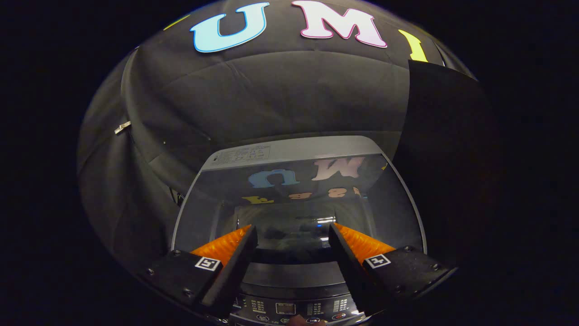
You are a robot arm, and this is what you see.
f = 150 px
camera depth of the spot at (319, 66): 15 inches
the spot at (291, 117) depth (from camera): 20 inches
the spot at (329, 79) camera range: 16 inches
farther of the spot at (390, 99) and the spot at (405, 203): the spot at (390, 99)
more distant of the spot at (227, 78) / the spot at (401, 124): the spot at (401, 124)
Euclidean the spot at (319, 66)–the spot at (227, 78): 13 inches
